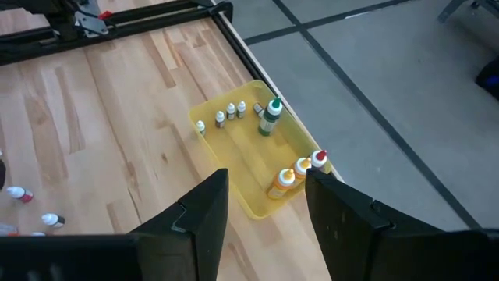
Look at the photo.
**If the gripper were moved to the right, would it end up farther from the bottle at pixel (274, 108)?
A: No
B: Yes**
A

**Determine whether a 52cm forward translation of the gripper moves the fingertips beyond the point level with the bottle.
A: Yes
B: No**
A

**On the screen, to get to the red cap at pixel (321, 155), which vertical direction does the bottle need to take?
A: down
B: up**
A

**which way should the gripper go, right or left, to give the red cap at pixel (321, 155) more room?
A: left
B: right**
A

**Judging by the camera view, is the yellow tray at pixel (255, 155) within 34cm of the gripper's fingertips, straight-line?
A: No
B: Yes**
A

